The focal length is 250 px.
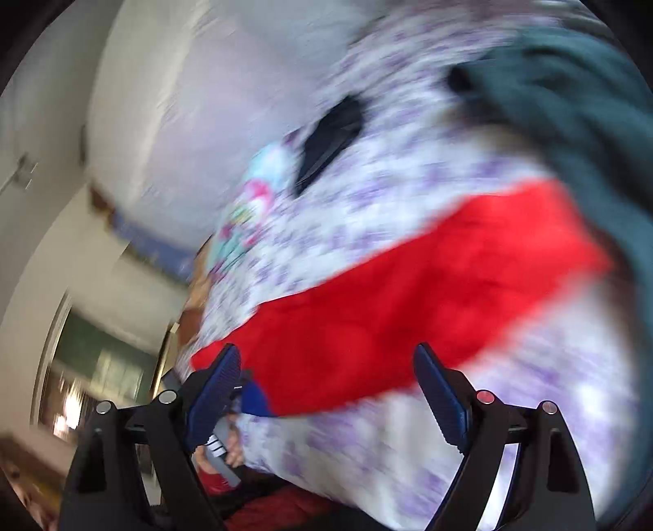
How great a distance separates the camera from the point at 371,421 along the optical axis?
17.1 centimetres

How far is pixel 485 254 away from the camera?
0.128 meters

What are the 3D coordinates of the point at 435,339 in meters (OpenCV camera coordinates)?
(0.068, 0.038, 0.147)

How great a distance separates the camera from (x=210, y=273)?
3.133 feet

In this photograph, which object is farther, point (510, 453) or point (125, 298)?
point (125, 298)

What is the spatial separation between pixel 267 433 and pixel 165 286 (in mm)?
1956

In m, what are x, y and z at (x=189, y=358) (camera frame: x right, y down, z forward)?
(-0.567, 0.325, 0.880)

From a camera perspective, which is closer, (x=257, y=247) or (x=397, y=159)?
(x=397, y=159)

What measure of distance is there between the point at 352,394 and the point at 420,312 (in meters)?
0.088

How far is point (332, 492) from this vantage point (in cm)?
15.8

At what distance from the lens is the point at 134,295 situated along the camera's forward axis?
154.9 cm

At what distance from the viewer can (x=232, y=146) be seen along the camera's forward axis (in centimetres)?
86.5

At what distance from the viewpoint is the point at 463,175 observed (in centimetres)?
19.9

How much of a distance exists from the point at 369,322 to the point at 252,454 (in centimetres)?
27.2

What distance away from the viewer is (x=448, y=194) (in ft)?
0.683

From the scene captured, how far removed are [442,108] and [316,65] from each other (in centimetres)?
55.0

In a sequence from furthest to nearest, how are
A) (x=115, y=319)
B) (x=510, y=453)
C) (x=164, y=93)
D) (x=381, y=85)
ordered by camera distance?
(x=115, y=319) > (x=164, y=93) > (x=381, y=85) > (x=510, y=453)

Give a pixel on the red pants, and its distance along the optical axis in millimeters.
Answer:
[408, 294], 177 millimeters
